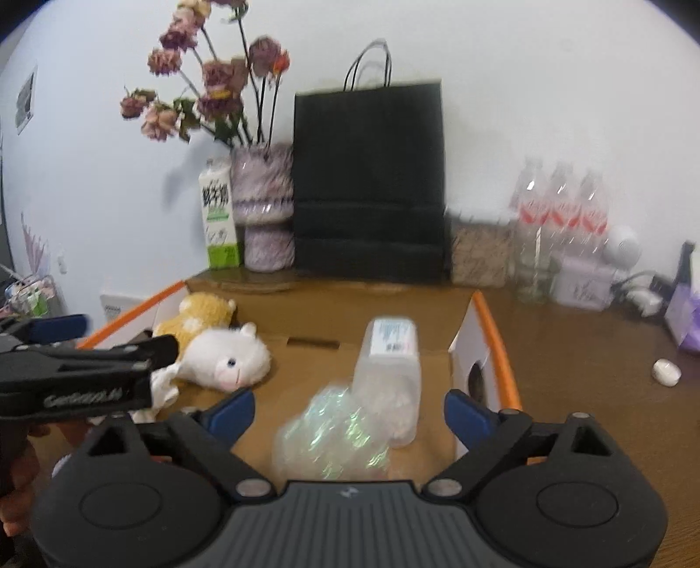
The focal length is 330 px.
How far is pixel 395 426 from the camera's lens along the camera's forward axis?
20.3 cm

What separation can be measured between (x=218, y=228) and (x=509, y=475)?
0.68 m

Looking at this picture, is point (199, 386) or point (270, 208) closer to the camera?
point (199, 386)

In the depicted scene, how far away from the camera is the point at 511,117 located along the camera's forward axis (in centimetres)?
45.3

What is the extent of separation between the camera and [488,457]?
6.6 cm

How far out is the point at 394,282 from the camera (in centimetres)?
53.5

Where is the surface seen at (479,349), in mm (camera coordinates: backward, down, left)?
(-237, 26, -99)

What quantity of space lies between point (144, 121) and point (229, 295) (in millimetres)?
400

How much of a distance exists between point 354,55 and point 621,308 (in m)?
0.67

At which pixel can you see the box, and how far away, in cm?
[497, 345], 20.5 cm

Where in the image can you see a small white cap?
(666,372)

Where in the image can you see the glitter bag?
[335,437]

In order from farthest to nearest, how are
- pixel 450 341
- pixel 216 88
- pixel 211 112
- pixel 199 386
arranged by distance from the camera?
pixel 211 112 → pixel 216 88 → pixel 450 341 → pixel 199 386

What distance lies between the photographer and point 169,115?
43.2 centimetres

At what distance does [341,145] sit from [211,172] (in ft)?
0.95

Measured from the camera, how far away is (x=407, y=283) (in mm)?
529

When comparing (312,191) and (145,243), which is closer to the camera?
(312,191)

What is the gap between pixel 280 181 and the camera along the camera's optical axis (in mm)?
540

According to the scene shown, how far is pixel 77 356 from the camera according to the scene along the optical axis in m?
0.11

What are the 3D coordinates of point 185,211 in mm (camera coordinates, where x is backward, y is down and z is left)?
(-751, -276, 438)

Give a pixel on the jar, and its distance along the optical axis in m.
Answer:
(390,367), 0.205 m
